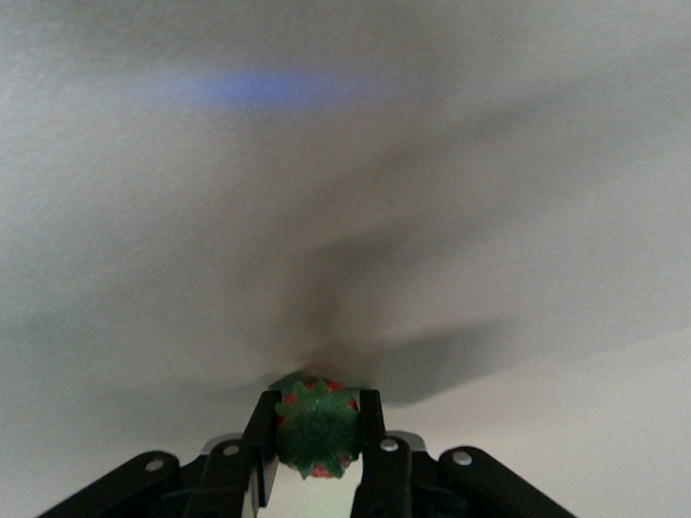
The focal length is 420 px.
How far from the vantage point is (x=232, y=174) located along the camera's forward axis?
0.340ft

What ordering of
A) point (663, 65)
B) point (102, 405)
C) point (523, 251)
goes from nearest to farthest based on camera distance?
point (663, 65)
point (523, 251)
point (102, 405)

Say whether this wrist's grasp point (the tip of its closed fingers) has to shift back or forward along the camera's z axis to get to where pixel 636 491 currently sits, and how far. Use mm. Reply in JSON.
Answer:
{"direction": "forward", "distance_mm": 48}

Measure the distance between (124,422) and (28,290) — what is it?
0.071 meters

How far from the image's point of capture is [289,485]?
7.92 inches

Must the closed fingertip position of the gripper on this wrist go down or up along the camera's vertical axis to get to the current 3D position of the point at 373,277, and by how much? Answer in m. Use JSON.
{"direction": "up", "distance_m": 0.055}

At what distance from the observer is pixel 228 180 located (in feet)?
0.344

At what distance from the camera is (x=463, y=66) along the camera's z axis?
8.9 centimetres

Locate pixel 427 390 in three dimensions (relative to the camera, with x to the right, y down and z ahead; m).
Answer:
(0.030, 0.049, 0.158)

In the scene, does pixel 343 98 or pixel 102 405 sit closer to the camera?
pixel 343 98

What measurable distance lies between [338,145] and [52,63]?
2.48 inches

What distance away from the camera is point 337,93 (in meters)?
0.092

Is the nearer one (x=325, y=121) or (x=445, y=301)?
(x=325, y=121)

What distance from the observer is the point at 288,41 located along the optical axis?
85 millimetres

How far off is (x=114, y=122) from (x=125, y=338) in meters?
0.075

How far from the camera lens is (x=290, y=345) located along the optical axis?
0.469 feet

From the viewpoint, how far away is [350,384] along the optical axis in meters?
0.157

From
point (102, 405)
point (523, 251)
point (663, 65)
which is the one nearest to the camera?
point (663, 65)

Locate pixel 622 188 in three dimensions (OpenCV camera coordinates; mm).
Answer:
(71, -19, 107)

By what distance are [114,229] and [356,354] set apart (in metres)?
0.085

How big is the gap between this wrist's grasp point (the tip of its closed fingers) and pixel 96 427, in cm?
9.3

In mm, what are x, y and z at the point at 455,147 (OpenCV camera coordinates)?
(26, -27, 100)

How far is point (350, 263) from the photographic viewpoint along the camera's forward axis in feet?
0.402

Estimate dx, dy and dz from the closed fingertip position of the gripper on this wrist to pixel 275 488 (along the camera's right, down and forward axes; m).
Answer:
(-0.024, 0.051, 0.038)

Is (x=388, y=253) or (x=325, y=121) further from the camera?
(x=388, y=253)

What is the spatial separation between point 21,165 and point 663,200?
16.4 cm

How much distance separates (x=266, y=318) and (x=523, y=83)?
97 millimetres
